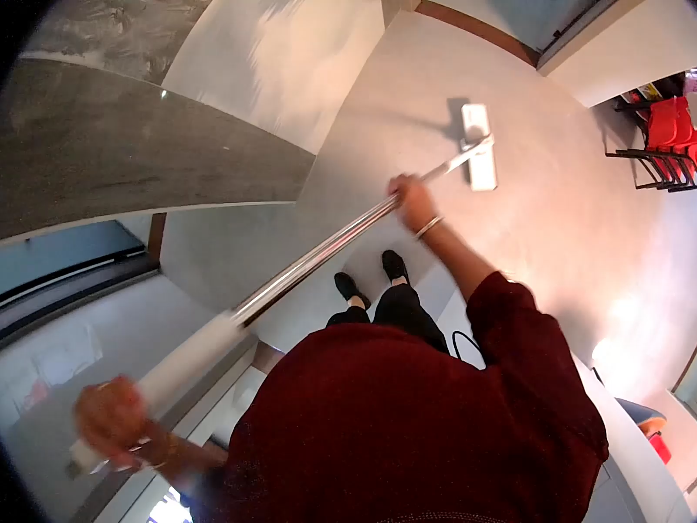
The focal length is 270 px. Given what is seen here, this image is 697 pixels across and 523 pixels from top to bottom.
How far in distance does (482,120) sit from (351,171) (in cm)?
70.1

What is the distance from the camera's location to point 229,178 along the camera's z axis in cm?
73.5

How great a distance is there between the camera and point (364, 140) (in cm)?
125.1

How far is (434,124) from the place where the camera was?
1.13 m

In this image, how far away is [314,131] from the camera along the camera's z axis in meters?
1.09

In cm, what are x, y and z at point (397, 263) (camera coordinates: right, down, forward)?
(22.9, 1.0, 125.2)

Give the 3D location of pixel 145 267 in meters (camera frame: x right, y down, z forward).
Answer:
(-1.587, 0.043, 1.654)

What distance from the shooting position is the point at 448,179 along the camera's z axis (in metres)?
1.11

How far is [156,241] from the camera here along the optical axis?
160.3 cm

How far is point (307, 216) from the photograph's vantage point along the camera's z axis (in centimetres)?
151.0

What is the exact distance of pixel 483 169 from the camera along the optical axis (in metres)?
1.03

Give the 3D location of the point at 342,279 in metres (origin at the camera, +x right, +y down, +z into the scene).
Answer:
(-0.028, 0.091, 1.376)

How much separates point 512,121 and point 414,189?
3.148ft

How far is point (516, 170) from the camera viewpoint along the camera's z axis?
1.01 meters
